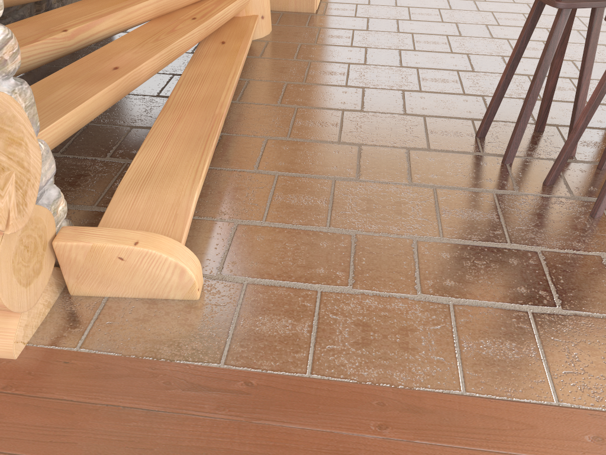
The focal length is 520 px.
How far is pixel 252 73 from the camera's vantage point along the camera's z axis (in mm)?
3841

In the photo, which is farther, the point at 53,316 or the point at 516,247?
the point at 516,247

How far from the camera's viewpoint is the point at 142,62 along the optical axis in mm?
2775

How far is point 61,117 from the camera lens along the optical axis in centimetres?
220

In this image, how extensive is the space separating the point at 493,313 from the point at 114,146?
218 centimetres

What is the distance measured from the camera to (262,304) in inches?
80.1

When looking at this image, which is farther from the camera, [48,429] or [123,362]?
[123,362]

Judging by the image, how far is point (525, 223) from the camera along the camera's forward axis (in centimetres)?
248

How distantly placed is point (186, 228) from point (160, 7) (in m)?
1.99

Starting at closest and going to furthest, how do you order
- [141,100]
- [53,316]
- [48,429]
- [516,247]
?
[48,429]
[53,316]
[516,247]
[141,100]

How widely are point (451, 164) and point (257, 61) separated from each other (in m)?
1.88

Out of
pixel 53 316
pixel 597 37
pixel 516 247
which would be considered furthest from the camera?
pixel 597 37

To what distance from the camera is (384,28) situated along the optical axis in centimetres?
472

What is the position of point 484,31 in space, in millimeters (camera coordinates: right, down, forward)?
(1636, -1758, 4717)

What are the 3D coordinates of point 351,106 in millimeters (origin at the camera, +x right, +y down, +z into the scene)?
(320, -793, 3440)

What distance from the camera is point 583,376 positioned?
5.91 feet

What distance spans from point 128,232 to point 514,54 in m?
2.19

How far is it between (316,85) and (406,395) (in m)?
2.51

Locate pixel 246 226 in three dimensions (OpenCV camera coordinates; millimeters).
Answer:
(-260, -7, 2418)

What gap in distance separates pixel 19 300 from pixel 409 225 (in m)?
1.62

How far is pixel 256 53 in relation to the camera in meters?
4.17

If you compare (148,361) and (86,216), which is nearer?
(148,361)

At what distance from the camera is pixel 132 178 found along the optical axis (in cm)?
235
